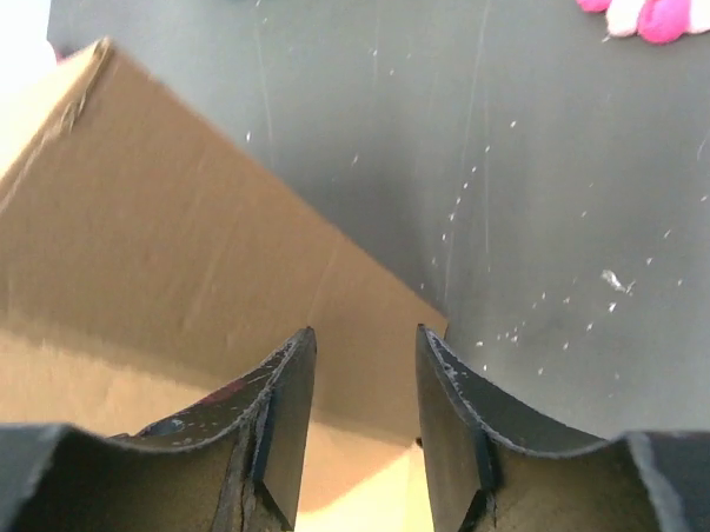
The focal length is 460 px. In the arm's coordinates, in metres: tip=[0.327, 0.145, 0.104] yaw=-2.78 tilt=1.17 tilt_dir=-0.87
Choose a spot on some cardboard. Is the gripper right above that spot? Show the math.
Cardboard: at (160, 260)
Where the gripper would land: (483, 345)
Gap right in the picture ≈ -0.019 m
Gap up in the picture ≈ 0.017 m
Picture right, in the arm's axes = (cos(yaw), sin(yaw)) = (cos(-2.78), sin(-2.78)) = (-0.935, -0.354)
Picture up, in the arm's axes = (-sin(yaw), cos(yaw)) = (0.354, -0.935)
Move = gap right × picture right + gap up × picture up = -0.019 × (-0.935, -0.354) + 0.017 × (0.354, -0.935) = (0.024, -0.009) m
Goal = tip + move = (0.327, 0.145) + (0.024, -0.009) = (0.351, 0.136) m
Length of the move = √(0.024² + (-0.009)²) = 0.026 m
Lined up (within 0.02 m)? 0.026 ≥ 0.02, so no
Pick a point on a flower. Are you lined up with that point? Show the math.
Flower: at (655, 13)
Where the gripper would land: (483, 345)
Gap right in the picture ≈ 0.085 m
Gap up in the picture ≈ 0.125 m
Picture right, in the arm's axes = (cos(yaw), sin(yaw)) = (cos(-2.78), sin(-2.78)) = (-0.935, -0.354)
Picture up, in the arm's axes = (-sin(yaw), cos(yaw)) = (0.354, -0.935)
Move = gap right × picture right + gap up × picture up = 0.085 × (-0.935, -0.354) + 0.125 × (0.354, -0.935) = (-0.035, -0.147) m
Goal = tip + move = (0.327, 0.145) + (-0.035, -0.147) = (0.292, -0.002) m
Length of the move = √((-0.035)² + (-0.147)²) = 0.151 m
Lined up (within 0.02 m)? 0.151 ≥ 0.02, so no
